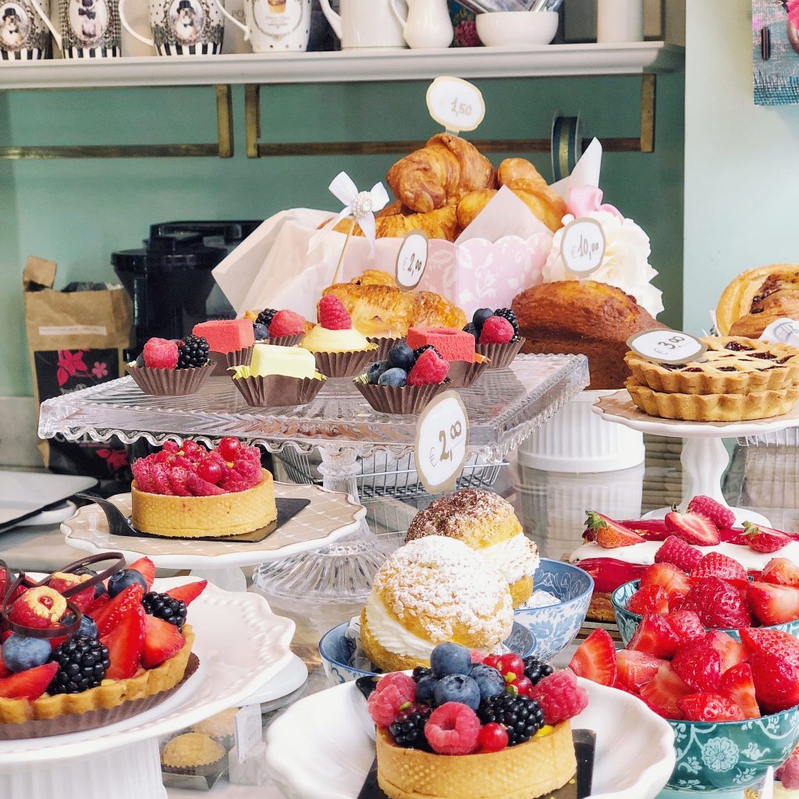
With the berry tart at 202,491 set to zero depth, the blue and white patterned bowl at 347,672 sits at -0.14 m.
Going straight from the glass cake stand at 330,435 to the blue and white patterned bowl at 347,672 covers 0.21 m.
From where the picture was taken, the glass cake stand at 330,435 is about 1.00 m away.
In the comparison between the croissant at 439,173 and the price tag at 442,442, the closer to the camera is the price tag.
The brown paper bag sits 1.87 m from the camera.
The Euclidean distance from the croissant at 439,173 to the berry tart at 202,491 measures 0.64 m.
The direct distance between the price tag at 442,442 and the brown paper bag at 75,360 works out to 0.99 m.
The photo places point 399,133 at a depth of 1.85 m.
